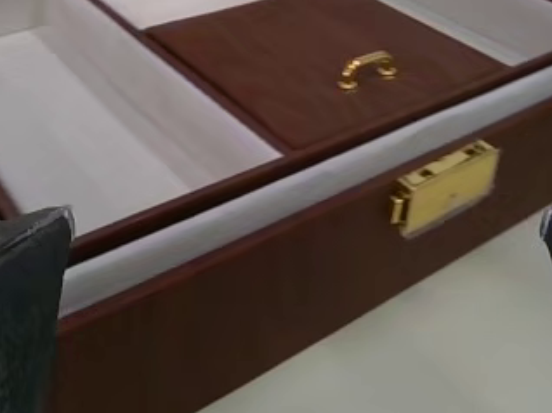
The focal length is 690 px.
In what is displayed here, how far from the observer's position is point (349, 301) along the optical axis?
18.9 cm

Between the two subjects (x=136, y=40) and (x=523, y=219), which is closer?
(x=136, y=40)

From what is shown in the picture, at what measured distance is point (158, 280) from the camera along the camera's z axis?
5.45 inches

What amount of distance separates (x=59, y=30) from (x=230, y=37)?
0.082 metres

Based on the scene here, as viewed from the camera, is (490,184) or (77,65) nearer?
(490,184)

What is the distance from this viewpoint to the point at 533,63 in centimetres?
20.7

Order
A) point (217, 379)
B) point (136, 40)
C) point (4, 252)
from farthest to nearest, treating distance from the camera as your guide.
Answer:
point (136, 40), point (217, 379), point (4, 252)

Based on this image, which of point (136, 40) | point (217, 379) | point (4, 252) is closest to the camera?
point (4, 252)

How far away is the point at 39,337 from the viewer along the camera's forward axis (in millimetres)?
87

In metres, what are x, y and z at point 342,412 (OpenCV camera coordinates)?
(0.017, 0.051, 0.175)

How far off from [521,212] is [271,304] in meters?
0.108

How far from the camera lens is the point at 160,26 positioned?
0.212 meters

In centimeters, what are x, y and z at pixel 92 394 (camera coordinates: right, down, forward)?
(-3.8, 3.9, 14.2)

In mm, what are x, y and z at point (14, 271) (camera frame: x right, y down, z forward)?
(-30, 7, 77)

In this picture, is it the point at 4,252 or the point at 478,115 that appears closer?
the point at 4,252

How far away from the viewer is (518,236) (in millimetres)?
232

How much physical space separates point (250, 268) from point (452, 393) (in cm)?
6.8

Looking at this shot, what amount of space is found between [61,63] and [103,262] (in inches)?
5.44

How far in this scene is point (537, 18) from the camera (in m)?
0.253

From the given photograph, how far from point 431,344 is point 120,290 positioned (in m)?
0.096

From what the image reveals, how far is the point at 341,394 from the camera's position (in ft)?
0.587

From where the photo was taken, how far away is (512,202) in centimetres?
22.3

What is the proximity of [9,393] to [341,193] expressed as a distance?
0.102 m
